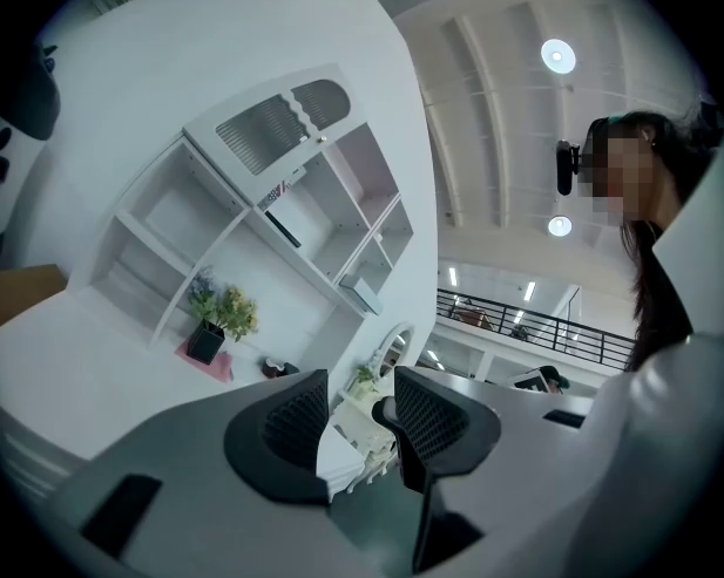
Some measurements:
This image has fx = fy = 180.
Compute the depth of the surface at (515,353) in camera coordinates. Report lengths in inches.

About 123.2 in.

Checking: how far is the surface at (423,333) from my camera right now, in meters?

Estimated at 2.388 m.

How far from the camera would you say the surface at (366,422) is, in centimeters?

I'd estimate 108.2 cm.

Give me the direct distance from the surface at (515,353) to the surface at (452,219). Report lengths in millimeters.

It's about 4593 mm.

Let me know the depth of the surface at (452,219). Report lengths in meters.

It's 5.574 m away.

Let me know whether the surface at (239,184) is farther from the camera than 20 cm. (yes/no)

Yes

